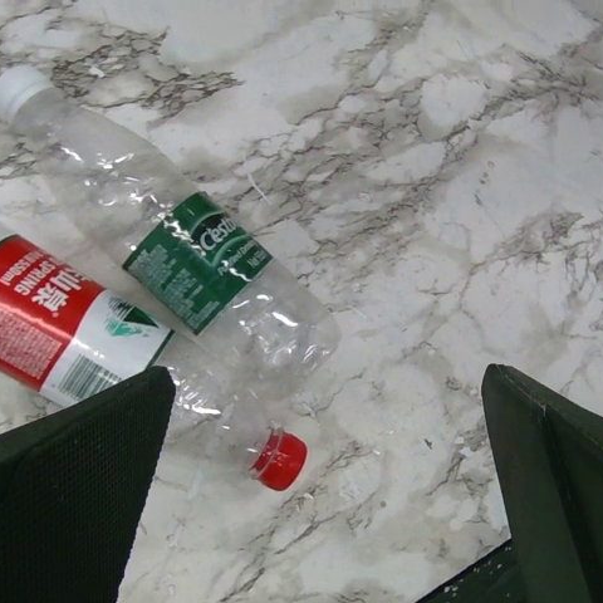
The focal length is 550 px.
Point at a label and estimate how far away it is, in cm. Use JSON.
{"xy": [28, 317], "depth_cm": 25.0}
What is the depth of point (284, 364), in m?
0.32
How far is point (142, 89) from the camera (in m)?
0.35
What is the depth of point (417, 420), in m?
0.39
